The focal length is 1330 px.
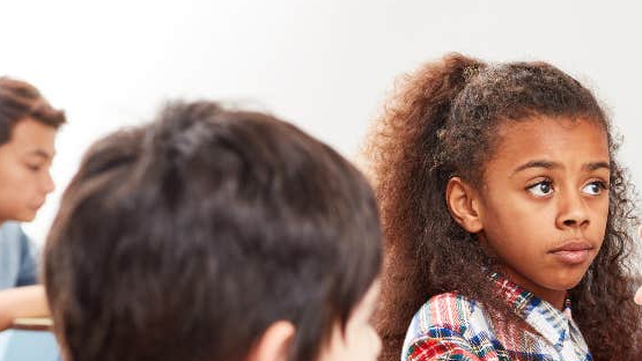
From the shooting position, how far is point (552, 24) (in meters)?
3.47

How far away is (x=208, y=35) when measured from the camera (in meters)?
3.78

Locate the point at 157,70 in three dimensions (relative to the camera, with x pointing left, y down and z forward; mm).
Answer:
(447, -305, 3810)

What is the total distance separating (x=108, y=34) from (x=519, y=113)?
231cm

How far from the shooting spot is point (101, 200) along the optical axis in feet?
2.58

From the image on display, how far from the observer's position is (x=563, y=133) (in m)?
1.70

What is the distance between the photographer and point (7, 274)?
3.42 m

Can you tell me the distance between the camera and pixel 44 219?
12.6ft

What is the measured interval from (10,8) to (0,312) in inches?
48.5

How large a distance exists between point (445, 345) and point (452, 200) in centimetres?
26

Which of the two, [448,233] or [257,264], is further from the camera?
[448,233]

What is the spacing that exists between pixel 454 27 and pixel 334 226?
9.26 feet

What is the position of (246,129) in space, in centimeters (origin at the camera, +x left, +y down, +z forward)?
(4, -3, 82)

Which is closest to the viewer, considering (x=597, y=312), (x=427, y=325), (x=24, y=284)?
(x=427, y=325)

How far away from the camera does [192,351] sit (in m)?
0.77

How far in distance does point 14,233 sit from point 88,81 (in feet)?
1.80

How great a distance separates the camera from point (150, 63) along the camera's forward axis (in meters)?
3.81

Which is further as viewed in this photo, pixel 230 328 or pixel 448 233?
pixel 448 233

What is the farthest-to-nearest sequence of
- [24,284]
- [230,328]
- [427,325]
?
[24,284] > [427,325] > [230,328]

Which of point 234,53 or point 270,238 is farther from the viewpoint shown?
point 234,53

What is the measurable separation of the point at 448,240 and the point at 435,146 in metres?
0.16

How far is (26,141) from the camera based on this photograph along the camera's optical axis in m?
3.27

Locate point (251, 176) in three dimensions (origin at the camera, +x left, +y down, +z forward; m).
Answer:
(0.04, 0.00, 0.79)
